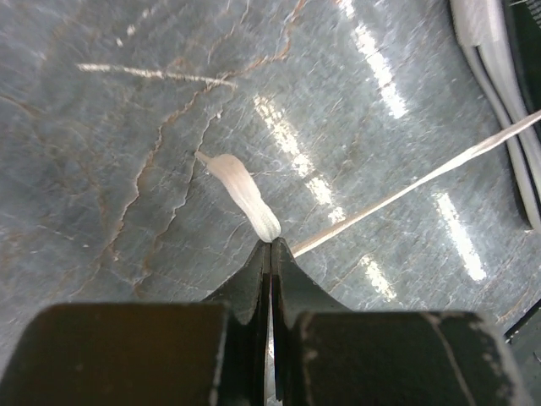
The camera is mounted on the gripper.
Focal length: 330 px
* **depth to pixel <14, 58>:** 5.1 inches
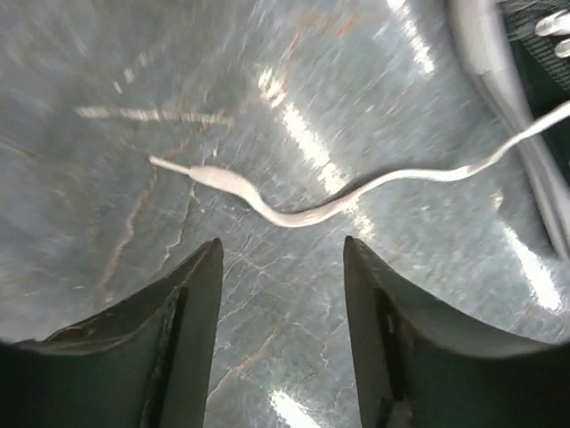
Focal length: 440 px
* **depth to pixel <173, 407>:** 3.5 inches
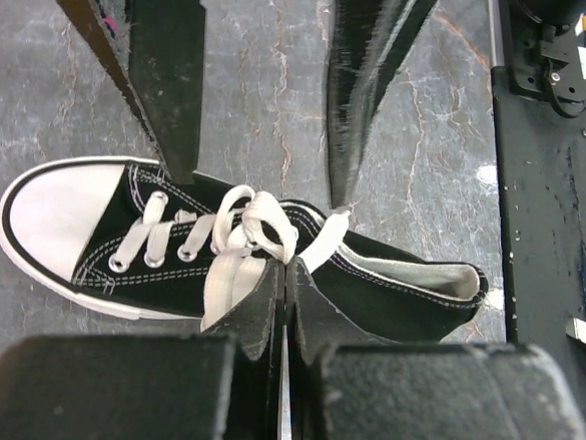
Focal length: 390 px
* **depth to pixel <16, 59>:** 10.2 inches
